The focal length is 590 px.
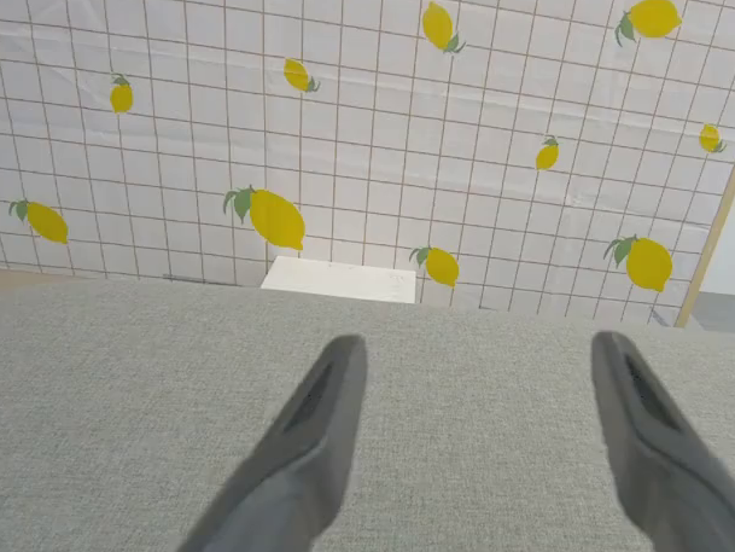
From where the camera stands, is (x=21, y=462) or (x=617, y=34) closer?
(x=21, y=462)

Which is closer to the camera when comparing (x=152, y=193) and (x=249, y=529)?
(x=249, y=529)

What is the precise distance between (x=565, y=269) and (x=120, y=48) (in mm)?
706

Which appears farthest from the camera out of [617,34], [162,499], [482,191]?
[482,191]

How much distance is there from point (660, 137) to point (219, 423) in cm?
76.6

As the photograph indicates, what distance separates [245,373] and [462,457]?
130mm

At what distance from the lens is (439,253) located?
36.44 inches

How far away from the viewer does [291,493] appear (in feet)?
0.26

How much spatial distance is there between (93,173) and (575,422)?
83.0 cm

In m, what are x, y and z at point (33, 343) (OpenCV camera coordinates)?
(-0.191, 0.040, 0.364)

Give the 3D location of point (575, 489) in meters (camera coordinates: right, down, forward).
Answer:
(0.095, 0.099, 0.255)

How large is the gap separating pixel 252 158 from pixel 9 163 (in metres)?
0.35

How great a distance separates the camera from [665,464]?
0.07 metres

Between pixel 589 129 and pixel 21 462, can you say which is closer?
pixel 21 462

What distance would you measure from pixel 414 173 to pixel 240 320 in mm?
537

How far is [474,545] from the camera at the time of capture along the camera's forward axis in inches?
9.02

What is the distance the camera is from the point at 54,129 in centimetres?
89.3

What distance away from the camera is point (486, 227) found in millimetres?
899

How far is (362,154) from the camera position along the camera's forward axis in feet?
2.84

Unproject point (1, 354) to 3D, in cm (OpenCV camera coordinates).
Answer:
(-20.3, 4.5, 35.4)

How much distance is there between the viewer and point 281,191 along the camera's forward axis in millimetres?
904

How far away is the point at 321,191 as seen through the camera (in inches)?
35.33

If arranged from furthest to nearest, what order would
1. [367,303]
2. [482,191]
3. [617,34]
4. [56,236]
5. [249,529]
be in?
1. [56,236]
2. [482,191]
3. [617,34]
4. [367,303]
5. [249,529]
